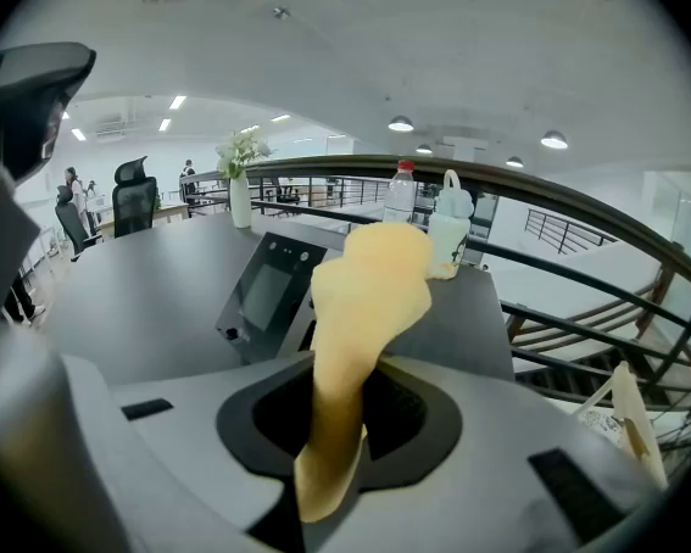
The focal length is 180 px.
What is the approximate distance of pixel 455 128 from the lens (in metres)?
3.884

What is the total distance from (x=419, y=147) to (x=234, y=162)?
19.997ft

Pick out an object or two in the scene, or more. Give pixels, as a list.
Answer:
- yellow cloth [366, 292]

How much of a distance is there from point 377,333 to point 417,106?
554.1 centimetres

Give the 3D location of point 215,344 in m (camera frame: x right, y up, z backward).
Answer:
(-0.154, -0.083, -0.187)

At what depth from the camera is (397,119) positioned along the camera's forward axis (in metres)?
2.707

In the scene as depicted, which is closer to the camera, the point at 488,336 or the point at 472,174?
the point at 488,336

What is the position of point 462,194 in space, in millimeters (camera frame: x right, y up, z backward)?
(221, 150, -292)

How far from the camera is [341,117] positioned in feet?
10.624

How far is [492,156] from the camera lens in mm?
3952

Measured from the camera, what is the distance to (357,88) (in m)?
2.915

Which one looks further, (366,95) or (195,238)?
(366,95)

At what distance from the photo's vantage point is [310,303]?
0.149 meters

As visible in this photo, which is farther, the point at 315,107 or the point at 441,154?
the point at 441,154

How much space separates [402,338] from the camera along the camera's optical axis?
229 mm

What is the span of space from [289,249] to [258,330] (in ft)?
0.270

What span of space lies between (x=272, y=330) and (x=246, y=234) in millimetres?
503

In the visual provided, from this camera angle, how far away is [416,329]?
0.243m
